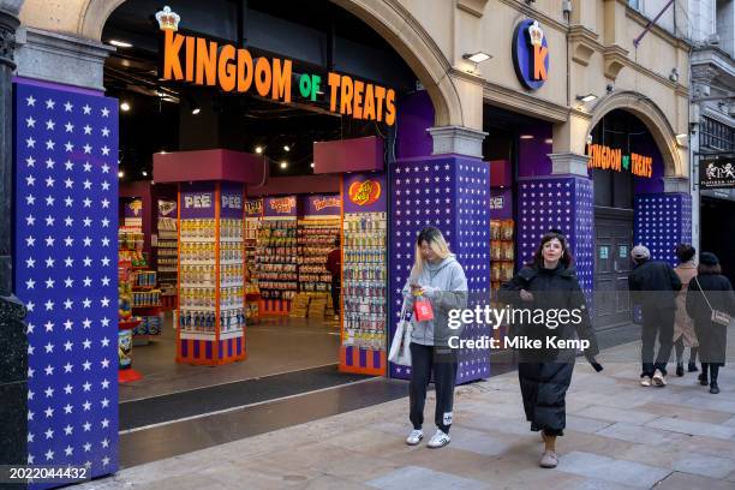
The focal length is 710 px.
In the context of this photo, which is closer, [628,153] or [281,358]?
[281,358]

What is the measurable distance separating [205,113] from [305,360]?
393 centimetres

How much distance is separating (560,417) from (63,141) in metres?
4.12

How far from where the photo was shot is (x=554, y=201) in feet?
38.9

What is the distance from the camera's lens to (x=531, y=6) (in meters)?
10.5

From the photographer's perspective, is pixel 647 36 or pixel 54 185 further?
pixel 647 36

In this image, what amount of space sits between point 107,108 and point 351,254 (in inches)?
189

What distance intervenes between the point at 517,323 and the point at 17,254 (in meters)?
3.68

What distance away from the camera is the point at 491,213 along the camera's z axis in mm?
12242

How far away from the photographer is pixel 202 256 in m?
10.3

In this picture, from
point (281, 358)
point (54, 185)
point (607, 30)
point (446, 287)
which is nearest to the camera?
point (54, 185)

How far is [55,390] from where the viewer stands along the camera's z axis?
16.1 feet

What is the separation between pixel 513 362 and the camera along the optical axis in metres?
10.7

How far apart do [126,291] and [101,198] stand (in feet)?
14.5

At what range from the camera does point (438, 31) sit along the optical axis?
8.72 meters

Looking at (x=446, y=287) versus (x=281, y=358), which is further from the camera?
(x=281, y=358)

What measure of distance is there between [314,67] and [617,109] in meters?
8.48

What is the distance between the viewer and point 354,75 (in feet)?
28.0

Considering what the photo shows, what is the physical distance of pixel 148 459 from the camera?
18.9 feet

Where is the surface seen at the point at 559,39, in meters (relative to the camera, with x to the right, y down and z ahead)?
(3.03, -3.26, 11.30)

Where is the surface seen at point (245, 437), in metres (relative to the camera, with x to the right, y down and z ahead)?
(-1.10, 1.73, 6.43)

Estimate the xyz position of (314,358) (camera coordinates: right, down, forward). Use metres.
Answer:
(-0.80, 1.71, 10.74)

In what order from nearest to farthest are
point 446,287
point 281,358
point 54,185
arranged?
point 54,185 < point 446,287 < point 281,358
